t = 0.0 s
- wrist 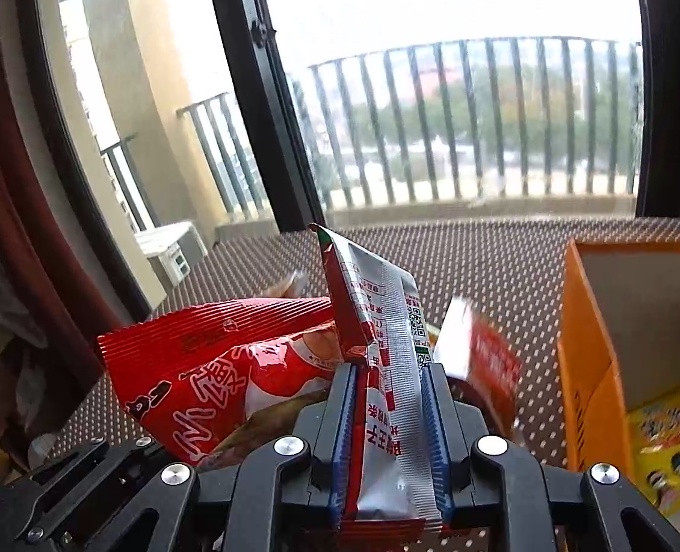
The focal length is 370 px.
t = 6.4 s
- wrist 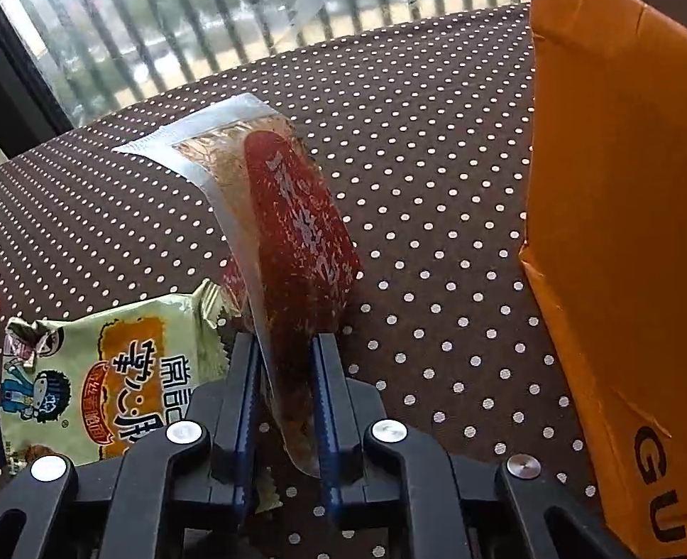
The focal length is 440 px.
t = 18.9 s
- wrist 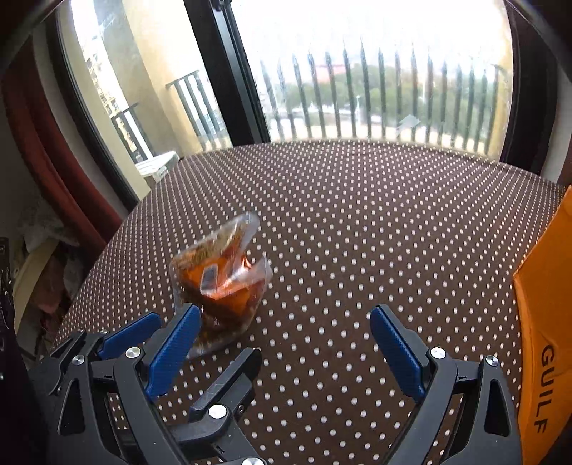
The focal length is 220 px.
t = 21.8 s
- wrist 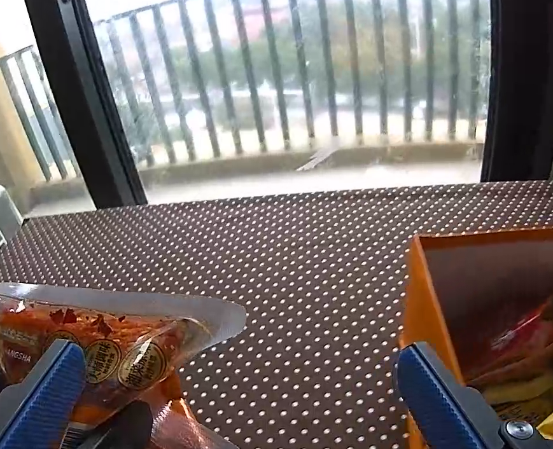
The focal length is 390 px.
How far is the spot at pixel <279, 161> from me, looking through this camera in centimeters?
72.6 cm
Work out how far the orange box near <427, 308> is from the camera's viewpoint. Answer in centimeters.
21.1 cm
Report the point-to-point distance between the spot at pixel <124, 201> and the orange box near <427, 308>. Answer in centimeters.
62.0 cm
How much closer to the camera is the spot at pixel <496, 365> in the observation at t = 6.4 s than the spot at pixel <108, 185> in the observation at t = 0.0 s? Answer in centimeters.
96.4 cm
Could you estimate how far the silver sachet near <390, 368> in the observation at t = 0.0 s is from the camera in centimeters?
10.7 cm
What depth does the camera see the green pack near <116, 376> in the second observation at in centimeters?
12.9 cm
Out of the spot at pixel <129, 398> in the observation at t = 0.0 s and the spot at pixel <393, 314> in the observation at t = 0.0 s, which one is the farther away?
the spot at pixel <393, 314> in the observation at t = 0.0 s
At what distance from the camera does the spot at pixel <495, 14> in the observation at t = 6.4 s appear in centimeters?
30.2 cm
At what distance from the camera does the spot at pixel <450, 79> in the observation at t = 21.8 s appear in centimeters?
60.1 cm
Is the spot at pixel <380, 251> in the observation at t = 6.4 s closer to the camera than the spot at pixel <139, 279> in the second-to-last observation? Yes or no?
yes
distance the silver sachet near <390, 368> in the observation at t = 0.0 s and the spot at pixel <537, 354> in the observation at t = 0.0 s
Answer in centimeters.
23.5 cm
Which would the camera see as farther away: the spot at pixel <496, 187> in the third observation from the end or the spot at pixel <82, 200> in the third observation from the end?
the spot at pixel <82, 200> in the third observation from the end
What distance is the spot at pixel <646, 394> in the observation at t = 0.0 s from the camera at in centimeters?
20.5 cm
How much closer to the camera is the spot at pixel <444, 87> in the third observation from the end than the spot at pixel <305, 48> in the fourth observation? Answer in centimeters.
35.5 cm
